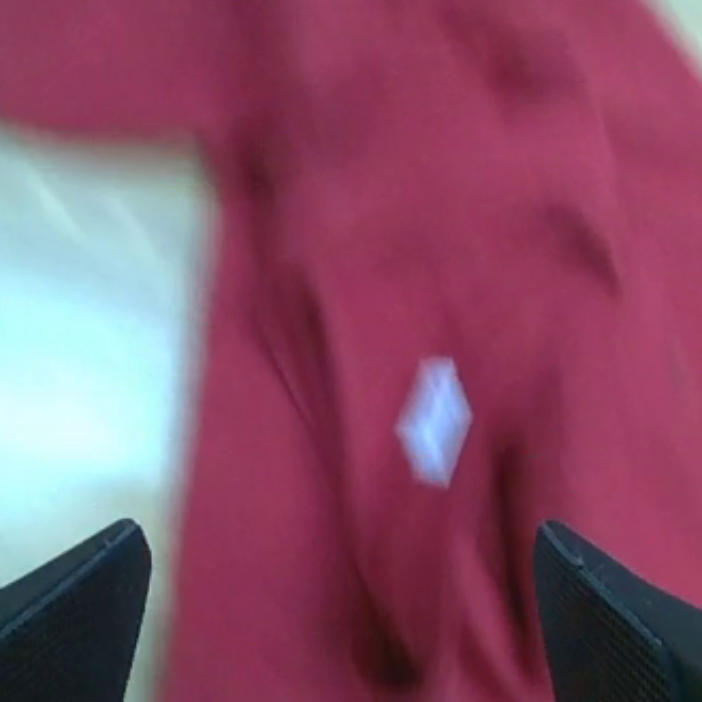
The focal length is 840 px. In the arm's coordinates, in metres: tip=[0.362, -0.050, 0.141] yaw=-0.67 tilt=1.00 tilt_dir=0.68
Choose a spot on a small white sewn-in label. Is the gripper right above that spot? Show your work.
Small white sewn-in label: at (434, 425)
Where the gripper would land: (226, 525)
Gap right in the picture ~ 0.069 m
Gap up in the picture ~ 0.033 m
Picture right, in the arm's axes = (cos(yaw), sin(yaw)) = (cos(-0.67), sin(-0.67)) = (0.784, -0.621)
Picture up, in the arm's axes = (-sin(yaw), cos(yaw)) = (0.621, 0.784)
Move = gap right * picture right + gap up * picture up = 0.069 * (0.784, -0.621) + 0.033 * (0.621, 0.784) = (0.075, -0.017) m
Goal = tip + move = (0.362, -0.050) + (0.075, -0.017) = (0.437, -0.067) m
Distance to move = sqrt(0.075**2 + (-0.017)**2) = 0.077 m
Lined up (within 0.02 m)? 0.077 >= 0.02, so no
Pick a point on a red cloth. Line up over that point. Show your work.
Red cloth: at (476, 163)
Where the gripper would land: (226, 525)
Gap right in the picture ~ 0.088 m
Gap up in the picture ~ 0.129 m
Picture right, in the arm's axes = (cos(yaw), sin(yaw)) = (cos(-0.67), sin(-0.67)) = (0.784, -0.621)
Picture up, in the arm's axes = (-sin(yaw), cos(yaw)) = (0.621, 0.784)
Move = gap right * picture right + gap up * picture up = 0.088 * (0.784, -0.621) + 0.129 * (0.621, 0.784) = (0.149, 0.046) m
Goal = tip + move = (0.362, -0.050) + (0.149, 0.046) = (0.511, -0.004) m
Distance to move = sqrt(0.149**2 + 0.046**2) = 0.156 m
Lined up before the move (within 0.02 m)? 0.156 >= 0.02, so no
